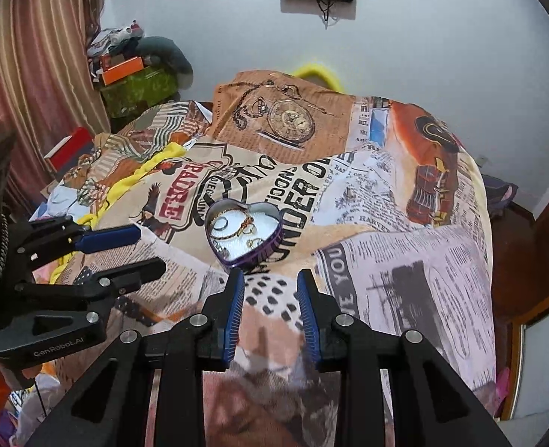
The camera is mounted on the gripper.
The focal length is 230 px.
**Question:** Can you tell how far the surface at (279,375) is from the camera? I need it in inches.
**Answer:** Estimated at 6.5 in.

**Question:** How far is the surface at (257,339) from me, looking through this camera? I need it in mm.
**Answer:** Estimated at 188 mm.

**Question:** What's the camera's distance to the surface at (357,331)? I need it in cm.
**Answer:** Maybe 7.2 cm.

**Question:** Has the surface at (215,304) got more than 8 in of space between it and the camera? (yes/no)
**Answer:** no

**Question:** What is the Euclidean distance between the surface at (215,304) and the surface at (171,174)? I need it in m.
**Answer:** The distance is about 0.346 m.

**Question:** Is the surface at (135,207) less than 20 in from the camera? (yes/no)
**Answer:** yes

